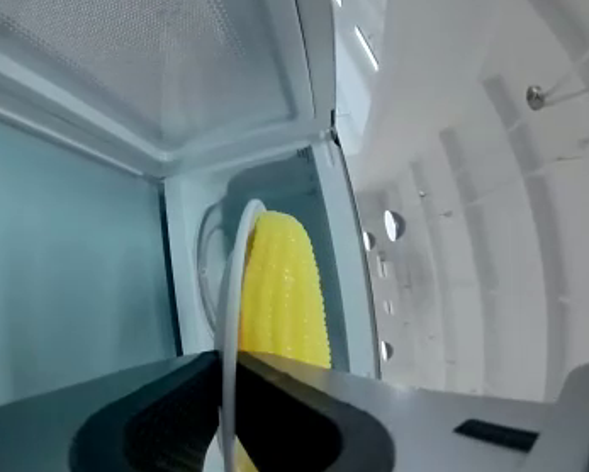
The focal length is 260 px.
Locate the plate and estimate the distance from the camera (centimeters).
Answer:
(231, 311), 10.0 centimeters

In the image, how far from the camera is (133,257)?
25.1 cm

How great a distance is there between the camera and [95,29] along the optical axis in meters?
0.095

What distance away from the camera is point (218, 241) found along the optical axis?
1.239 ft

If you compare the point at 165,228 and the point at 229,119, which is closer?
the point at 229,119

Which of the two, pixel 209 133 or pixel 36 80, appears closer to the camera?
pixel 36 80

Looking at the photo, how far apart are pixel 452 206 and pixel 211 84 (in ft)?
16.619

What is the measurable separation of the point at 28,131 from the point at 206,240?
0.822 feet

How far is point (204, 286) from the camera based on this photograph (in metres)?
0.316

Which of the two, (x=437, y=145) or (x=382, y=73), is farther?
(x=437, y=145)

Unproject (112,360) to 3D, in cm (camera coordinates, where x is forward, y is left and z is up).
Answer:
(19.1, 16.7, -12.4)

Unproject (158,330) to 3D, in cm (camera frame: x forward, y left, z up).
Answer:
(27.1, 15.9, -11.8)

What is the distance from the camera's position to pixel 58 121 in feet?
0.468

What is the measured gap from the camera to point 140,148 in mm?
228

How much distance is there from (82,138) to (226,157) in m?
0.166

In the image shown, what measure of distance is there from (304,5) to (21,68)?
187mm

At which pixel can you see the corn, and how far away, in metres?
[287, 294], 0.114 metres

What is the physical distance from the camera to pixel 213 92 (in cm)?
19.2

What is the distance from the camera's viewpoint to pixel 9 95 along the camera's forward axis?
94 mm
